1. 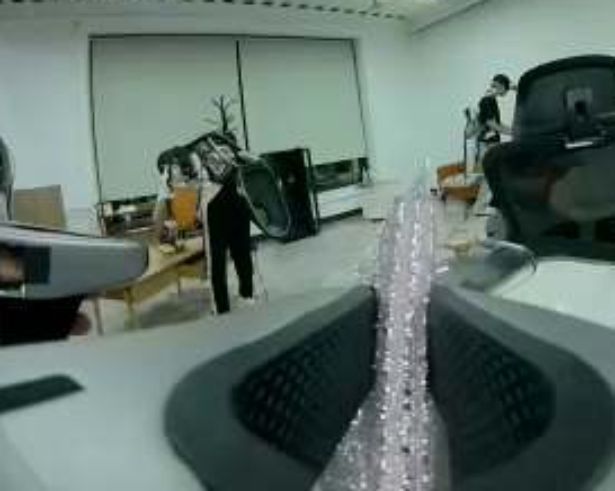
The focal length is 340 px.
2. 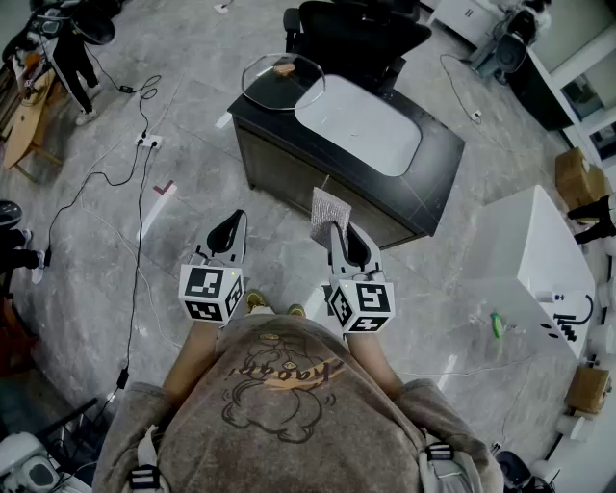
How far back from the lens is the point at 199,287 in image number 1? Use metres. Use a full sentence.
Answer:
The point at 199,287 in image number 1 sits 3.11 m from the camera.
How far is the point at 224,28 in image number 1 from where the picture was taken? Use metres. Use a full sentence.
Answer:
The point at 224,28 in image number 1 sits 3.67 m from the camera.
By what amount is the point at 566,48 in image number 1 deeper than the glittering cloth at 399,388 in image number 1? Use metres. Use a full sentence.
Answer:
The point at 566,48 in image number 1 is more remote from the camera than the glittering cloth at 399,388 in image number 1 by 2.42 m.
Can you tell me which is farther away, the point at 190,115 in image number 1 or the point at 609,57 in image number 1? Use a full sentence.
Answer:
Seen from the camera, of the point at 190,115 in image number 1 and the point at 609,57 in image number 1 the further one is the point at 190,115 in image number 1.
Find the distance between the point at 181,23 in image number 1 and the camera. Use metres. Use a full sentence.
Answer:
Along the camera's viewing axis, the point at 181,23 in image number 1 is 3.49 m out.
